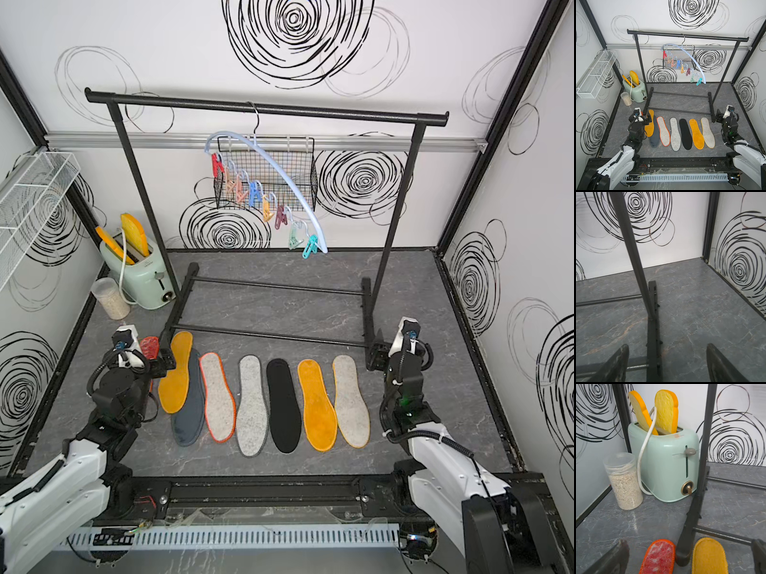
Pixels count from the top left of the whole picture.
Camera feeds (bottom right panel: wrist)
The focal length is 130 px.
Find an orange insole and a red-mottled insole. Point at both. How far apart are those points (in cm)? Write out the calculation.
Orange insole: at (709, 563), depth ≈ 23.2 cm
Red-mottled insole: at (658, 563), depth ≈ 23.2 cm
Gap across the image ≈ 9.2 cm
Depth gap = 23.2 - 23.2 = 0.0 cm
Total distance = √(gap across the image² + depth gap²) = √(9.2² + 0.0²) = 9.2 cm
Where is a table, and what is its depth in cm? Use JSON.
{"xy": [601, 527], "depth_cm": 29.2}
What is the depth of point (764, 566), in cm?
8.0
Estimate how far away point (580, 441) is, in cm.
36.2
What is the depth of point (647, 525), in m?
0.300
